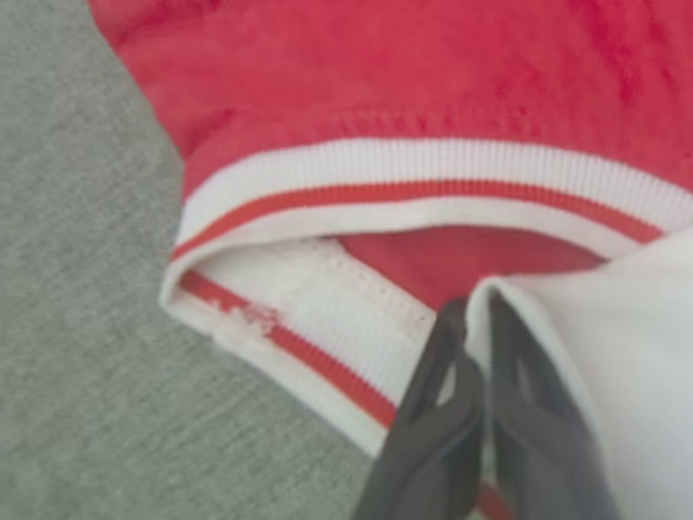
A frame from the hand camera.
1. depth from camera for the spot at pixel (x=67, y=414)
It's about 12.3 centimetres away.
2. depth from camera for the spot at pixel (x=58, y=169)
It's about 14.7 centimetres away.
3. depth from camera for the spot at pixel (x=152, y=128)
It's about 14.0 centimetres away.
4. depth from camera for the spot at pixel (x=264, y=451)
It's about 10.6 centimetres away.
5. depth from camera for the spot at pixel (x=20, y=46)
It's about 16.9 centimetres away.
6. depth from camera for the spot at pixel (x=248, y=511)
It's about 10.3 centimetres away.
